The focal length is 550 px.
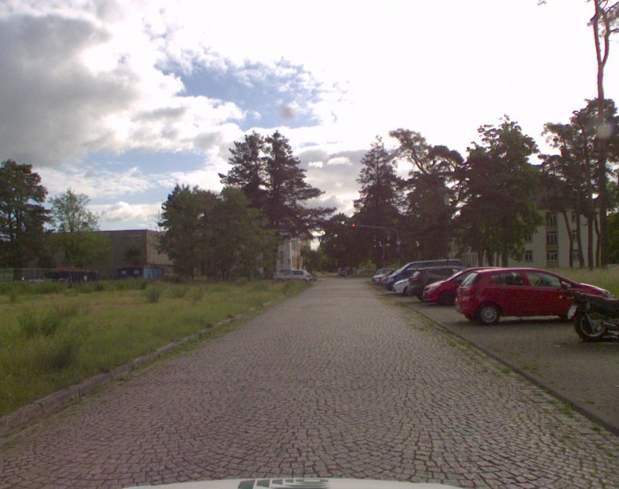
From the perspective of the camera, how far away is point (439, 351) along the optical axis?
9897mm

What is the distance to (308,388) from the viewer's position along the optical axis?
6890 mm

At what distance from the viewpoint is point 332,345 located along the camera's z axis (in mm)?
10439

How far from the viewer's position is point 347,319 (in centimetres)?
1589

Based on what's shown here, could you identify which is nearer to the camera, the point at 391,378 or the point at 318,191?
the point at 391,378

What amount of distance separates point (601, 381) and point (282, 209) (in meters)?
70.0

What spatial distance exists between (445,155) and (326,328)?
4767cm

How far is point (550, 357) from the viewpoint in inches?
364

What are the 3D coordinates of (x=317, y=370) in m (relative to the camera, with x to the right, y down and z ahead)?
(0.17, 1.83, 8.08)

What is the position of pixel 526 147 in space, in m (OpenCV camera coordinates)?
(26.07, -11.28, 67.57)

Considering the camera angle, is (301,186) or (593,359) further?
(301,186)

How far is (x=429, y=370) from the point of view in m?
7.91

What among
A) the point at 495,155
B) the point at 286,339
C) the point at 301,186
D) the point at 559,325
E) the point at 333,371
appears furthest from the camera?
the point at 301,186

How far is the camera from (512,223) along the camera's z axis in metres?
66.4

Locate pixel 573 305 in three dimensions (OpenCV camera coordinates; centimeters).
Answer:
(515, 118, 1093)

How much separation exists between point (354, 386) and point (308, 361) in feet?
6.70

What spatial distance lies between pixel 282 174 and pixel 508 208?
29.2m

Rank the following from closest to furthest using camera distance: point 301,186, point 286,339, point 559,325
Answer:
1. point 286,339
2. point 559,325
3. point 301,186

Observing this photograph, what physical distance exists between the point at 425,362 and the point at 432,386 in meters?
1.74

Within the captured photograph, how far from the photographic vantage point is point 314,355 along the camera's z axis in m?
9.47

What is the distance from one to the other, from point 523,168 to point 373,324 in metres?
61.7

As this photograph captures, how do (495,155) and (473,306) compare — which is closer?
(473,306)

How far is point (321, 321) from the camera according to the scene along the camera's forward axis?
15.4 meters
